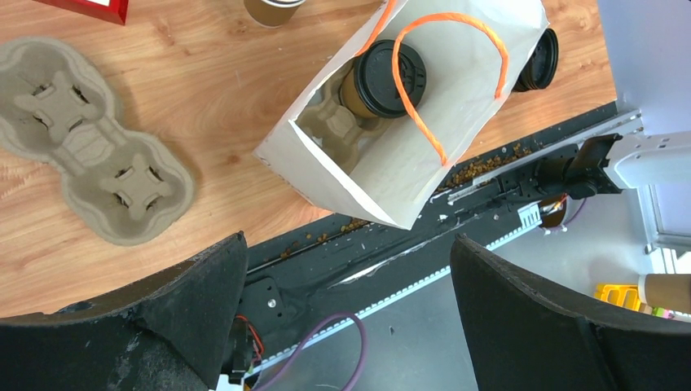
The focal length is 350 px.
The forward distance from the fingertips along the gripper's pointing direction to the black lid at x=375, y=85 is 10.4 inches.
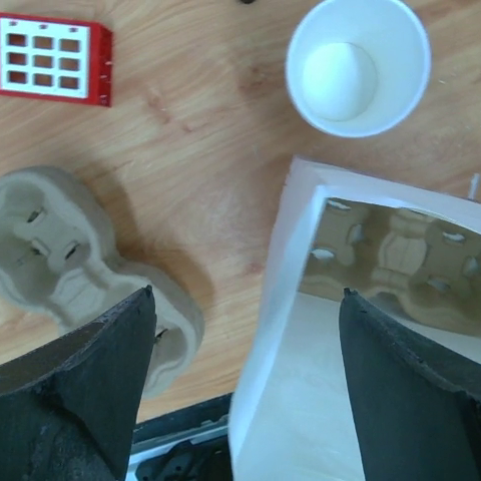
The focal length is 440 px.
The forward distance from the fingertips along the gripper's pointing direction to the cup at x=360, y=57 is 10.0 inches.
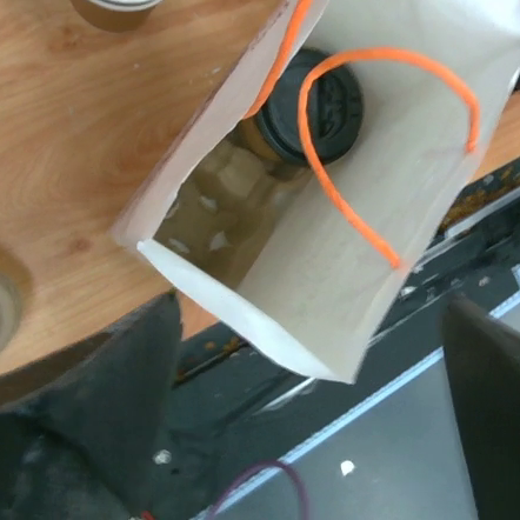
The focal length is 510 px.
The forward distance from the fingertips along the gripper's pointing direction to the white paper bag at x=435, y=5 is 8.0 inches.
